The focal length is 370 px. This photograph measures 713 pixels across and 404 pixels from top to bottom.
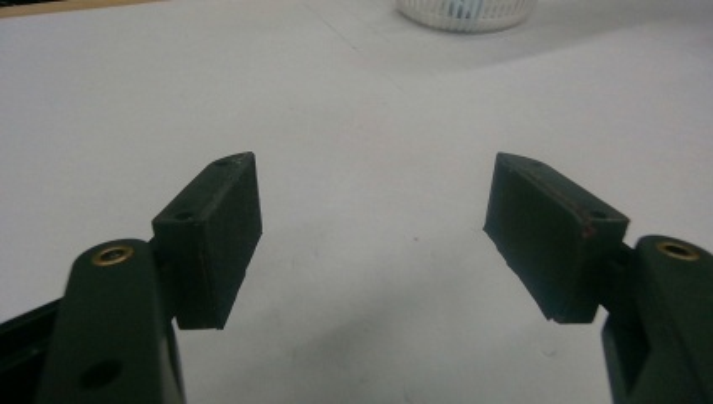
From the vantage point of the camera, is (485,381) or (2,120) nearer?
(485,381)

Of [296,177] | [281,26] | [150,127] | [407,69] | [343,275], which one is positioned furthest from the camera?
[281,26]

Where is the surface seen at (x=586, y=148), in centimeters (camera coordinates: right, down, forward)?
(12.8, -3.0, 20.3)

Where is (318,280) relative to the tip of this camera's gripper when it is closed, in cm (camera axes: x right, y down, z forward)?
(-1.9, 3.5, 3.3)

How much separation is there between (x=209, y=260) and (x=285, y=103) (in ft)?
0.534

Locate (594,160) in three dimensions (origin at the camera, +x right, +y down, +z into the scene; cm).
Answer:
(12.9, -2.3, 19.6)

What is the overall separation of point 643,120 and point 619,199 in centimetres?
8.6

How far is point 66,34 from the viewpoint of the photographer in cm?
27.0

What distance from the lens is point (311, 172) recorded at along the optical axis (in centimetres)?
18.1

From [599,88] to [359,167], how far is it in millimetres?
189

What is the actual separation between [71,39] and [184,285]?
0.951 ft

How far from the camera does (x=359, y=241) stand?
6.05 inches

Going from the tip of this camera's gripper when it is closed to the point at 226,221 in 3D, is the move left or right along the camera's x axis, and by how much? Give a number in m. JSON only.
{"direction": "left", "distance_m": 0.035}

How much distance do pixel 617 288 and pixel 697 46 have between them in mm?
357

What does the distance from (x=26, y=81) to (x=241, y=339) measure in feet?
0.745

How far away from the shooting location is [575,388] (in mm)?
118

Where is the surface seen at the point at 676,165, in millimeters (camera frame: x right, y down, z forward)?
(174, -20, 197)

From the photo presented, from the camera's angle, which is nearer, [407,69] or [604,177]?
[604,177]

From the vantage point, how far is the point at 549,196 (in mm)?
84

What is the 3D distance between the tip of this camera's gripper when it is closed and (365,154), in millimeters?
86

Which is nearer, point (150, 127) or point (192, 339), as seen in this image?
point (192, 339)

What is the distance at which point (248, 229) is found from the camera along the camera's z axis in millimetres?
98

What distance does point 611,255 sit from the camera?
0.075m

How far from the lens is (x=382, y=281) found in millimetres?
141

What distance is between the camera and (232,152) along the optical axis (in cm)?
18.9

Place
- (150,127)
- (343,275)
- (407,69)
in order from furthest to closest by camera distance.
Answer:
(407,69) → (150,127) → (343,275)

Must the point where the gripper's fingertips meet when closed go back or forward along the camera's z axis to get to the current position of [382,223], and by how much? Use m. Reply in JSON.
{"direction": "forward", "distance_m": 0.053}
